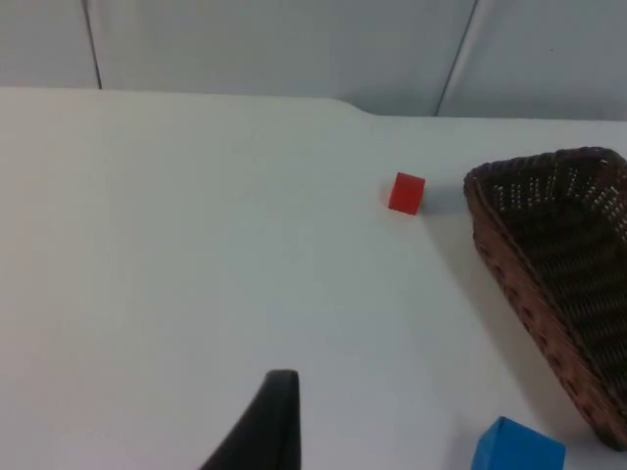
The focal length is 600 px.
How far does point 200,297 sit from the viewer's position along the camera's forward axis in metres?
0.519

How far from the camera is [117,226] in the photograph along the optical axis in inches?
21.81

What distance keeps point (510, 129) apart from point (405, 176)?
0.202 meters

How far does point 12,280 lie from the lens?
0.504m

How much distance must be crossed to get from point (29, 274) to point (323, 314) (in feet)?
0.821

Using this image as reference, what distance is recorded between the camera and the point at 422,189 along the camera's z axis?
23.61 inches

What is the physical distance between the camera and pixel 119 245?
0.541 m

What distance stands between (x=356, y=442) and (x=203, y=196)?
0.278m

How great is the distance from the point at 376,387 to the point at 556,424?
0.149 meters

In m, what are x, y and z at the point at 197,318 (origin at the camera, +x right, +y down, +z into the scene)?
(-0.101, 0.061, 0.505)

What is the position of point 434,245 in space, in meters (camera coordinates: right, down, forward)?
(0.116, -0.001, 0.594)

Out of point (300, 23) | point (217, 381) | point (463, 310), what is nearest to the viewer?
point (217, 381)

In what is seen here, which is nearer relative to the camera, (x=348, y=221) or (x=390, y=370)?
(x=390, y=370)

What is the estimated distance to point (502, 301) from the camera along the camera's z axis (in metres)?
0.562

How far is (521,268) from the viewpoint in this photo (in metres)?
0.501

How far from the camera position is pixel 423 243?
594 mm

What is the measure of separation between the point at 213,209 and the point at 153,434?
22.5 centimetres

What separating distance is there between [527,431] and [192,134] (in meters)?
0.599

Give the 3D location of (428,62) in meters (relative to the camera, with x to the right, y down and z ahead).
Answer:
(0.128, -0.211, 0.693)

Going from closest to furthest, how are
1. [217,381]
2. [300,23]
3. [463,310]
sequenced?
[217,381]
[463,310]
[300,23]

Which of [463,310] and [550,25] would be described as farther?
[550,25]

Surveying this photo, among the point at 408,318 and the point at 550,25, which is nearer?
the point at 408,318

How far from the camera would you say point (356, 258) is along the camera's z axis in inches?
22.45
